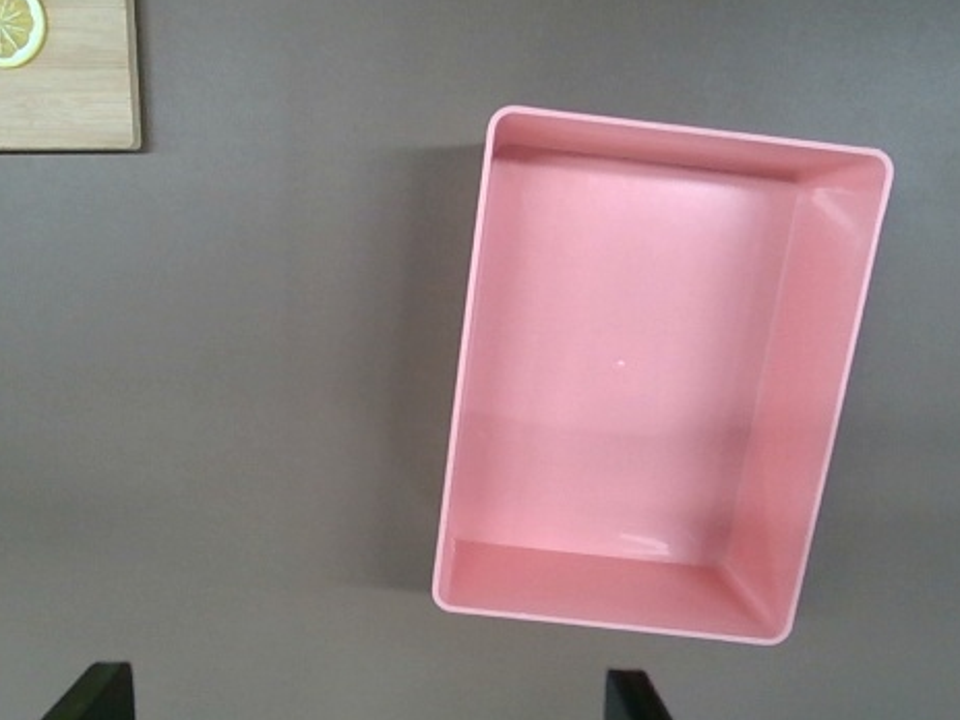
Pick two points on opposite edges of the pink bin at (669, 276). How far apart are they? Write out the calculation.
True size ≈ 25.6 cm
Edge pixels: (462, 355), (840, 402)
Apparent size = √((840 − 462)² + (402 − 355)²) = 381 px
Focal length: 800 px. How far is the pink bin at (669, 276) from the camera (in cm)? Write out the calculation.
Depth = focal length × true size ÷ apparent size = 800 × 25.6 ÷ 381 = 53.8 cm
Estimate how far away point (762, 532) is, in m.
0.57
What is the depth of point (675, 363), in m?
0.60
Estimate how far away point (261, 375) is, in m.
0.60
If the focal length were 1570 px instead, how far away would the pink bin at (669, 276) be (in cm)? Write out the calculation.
Depth = focal length × true size ÷ apparent size = 1570 × 25.6 ÷ 381 = 105.5 cm
